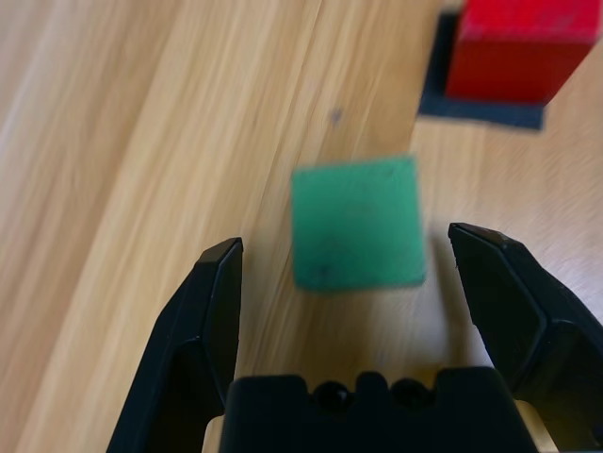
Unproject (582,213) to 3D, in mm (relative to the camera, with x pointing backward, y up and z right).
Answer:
(-139, 6, 106)

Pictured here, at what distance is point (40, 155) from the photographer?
20.6 centimetres

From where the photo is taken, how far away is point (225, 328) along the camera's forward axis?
0.098 m

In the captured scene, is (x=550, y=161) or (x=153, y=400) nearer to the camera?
(x=153, y=400)

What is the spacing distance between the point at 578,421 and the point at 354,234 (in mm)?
70

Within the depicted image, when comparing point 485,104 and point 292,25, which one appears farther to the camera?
point 292,25

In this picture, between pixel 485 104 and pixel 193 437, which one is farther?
pixel 485 104

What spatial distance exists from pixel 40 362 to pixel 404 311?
0.171m

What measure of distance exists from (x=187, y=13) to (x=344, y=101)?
10.8cm

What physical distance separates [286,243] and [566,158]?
11.7 centimetres

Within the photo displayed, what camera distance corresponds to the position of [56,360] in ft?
0.573

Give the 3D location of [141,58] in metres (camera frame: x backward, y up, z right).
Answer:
(-0.206, 0.095, -0.089)

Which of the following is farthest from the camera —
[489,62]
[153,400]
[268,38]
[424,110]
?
[268,38]

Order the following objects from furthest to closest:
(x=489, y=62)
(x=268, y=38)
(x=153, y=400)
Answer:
(x=268, y=38)
(x=489, y=62)
(x=153, y=400)

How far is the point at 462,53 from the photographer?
0.136 meters

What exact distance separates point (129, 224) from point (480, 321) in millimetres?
159

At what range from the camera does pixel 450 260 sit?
0.146 metres

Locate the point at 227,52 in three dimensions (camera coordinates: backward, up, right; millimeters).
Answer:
(-194, 92, -39)

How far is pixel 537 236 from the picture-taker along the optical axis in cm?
14.1

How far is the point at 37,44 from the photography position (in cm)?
22.6

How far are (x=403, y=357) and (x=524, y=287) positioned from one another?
0.220 ft

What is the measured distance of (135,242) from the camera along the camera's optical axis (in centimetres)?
18.0

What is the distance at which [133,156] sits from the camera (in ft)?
0.629
